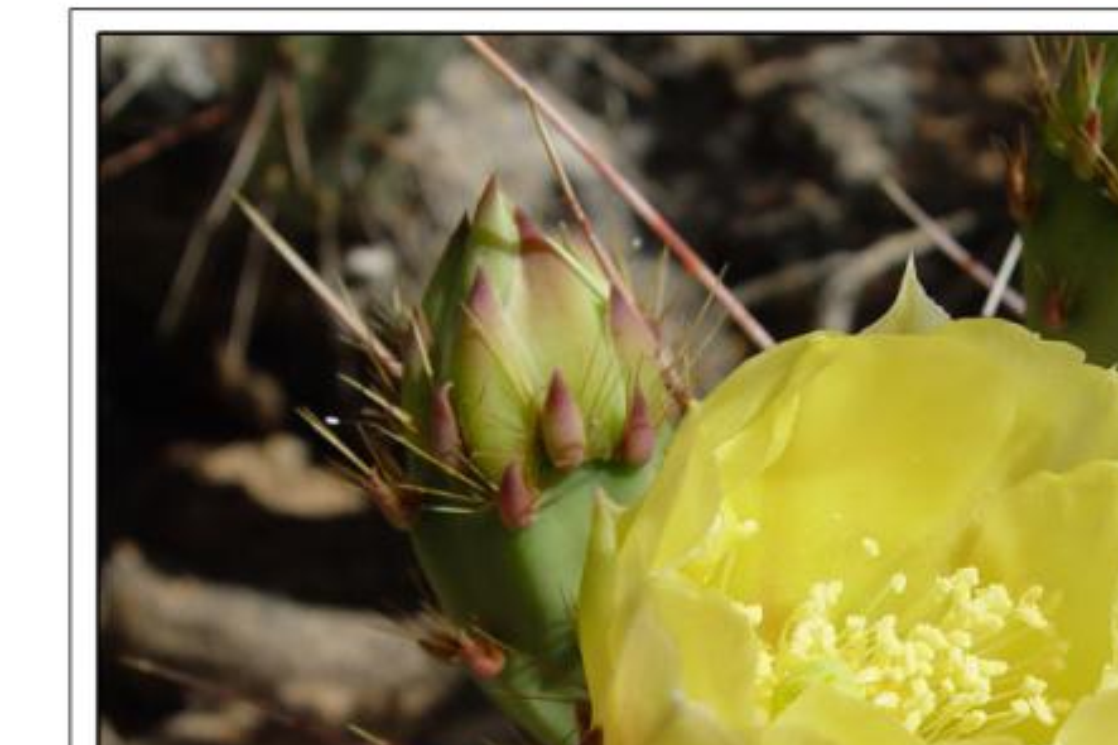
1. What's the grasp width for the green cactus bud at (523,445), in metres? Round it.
Around 0.03m
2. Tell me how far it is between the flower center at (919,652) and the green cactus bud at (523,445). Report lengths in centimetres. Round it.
Around 5cm
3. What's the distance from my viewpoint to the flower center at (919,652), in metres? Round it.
Around 0.33m
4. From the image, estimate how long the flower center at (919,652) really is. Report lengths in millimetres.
Around 33mm
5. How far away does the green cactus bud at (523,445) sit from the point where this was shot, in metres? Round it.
Around 0.32m
